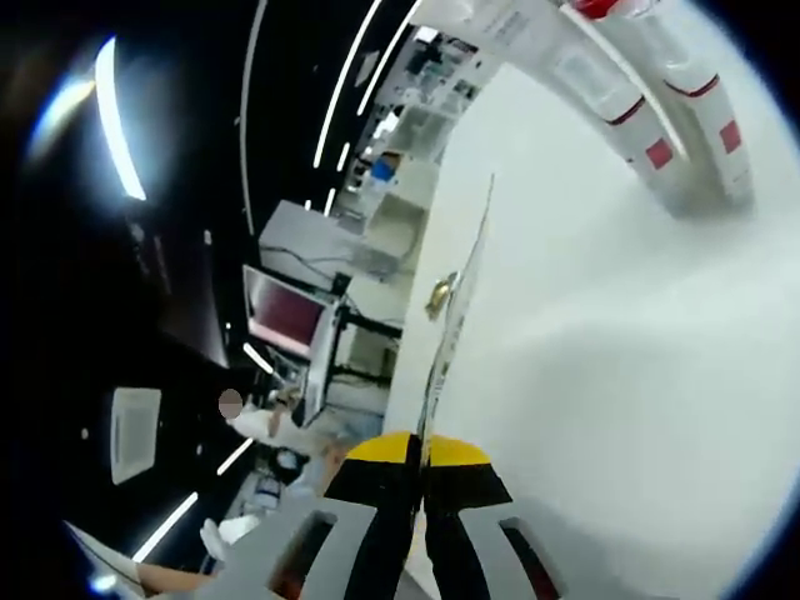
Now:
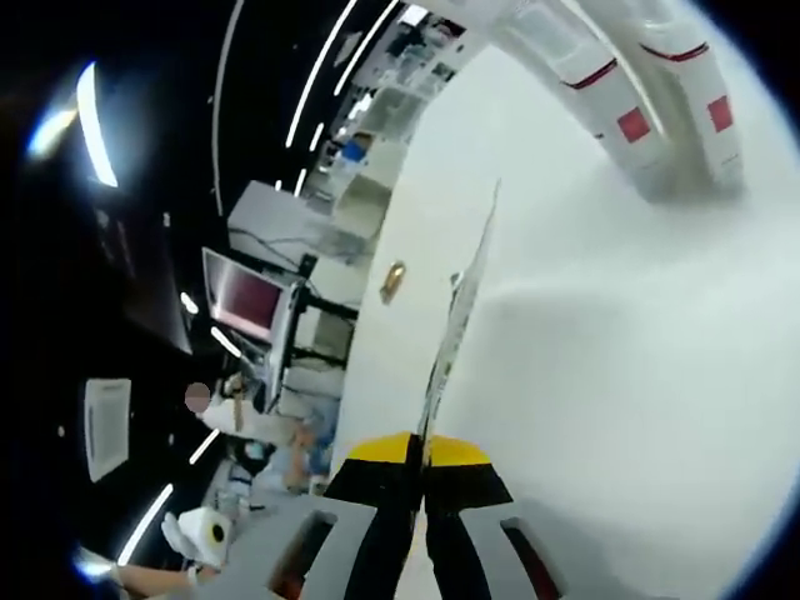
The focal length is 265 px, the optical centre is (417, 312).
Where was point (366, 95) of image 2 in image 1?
[390, 114]
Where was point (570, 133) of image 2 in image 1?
[600, 154]
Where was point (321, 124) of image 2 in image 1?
[347, 144]
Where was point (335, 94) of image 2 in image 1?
[358, 114]
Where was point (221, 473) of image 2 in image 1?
[248, 485]
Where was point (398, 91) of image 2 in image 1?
[422, 110]
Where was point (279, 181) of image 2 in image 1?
[308, 201]
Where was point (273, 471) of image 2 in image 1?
[304, 483]
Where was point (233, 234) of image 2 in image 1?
[266, 252]
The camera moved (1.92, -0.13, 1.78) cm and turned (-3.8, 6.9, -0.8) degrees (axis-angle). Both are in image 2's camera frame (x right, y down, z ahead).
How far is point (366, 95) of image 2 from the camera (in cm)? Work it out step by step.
Match in image 1: (390, 114)
Lens distortion: too large to triangulate
Estimated depth ~ 326.5 cm
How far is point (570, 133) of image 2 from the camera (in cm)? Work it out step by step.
Match in image 1: (600, 154)
Lens distortion: too large to triangulate
Estimated depth ~ 15.9 cm
